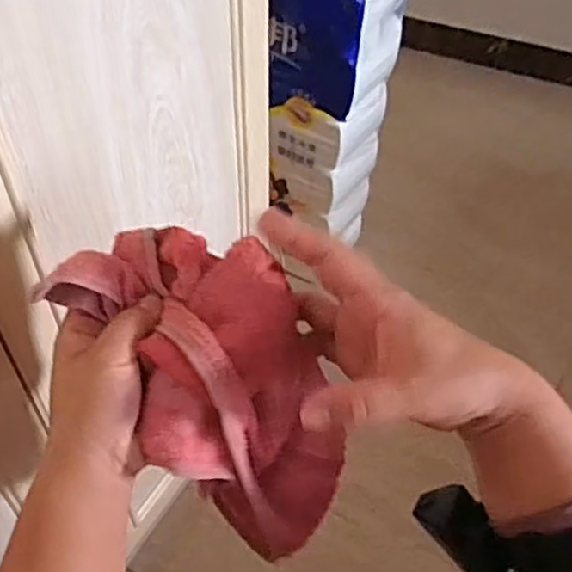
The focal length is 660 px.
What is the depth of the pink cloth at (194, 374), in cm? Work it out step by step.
Endpoints: (118, 234), (318, 528)
Physical span ≈ 22.1 cm
Span in pixels = √((318 − 118)² + (528 − 234)²) = 356 px
Distance = focal length × physical span ÷ span in pixels = 660 × 22.1 ÷ 356 = 41.0 cm
